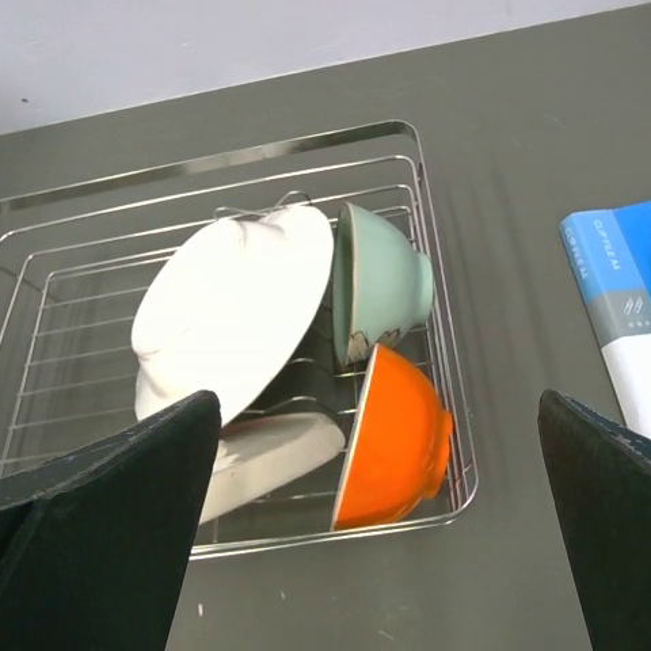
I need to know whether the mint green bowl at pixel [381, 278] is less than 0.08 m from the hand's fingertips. no
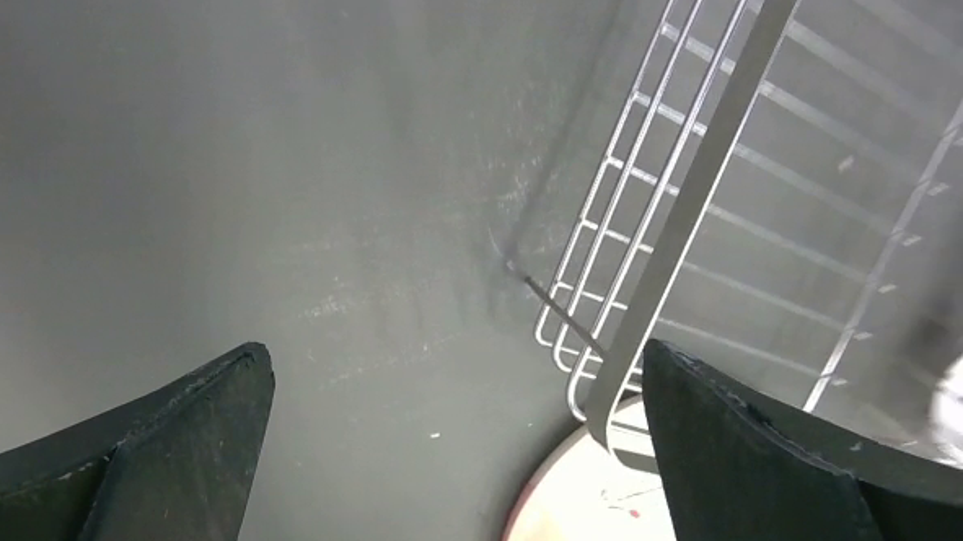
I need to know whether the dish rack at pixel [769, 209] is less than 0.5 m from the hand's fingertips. yes
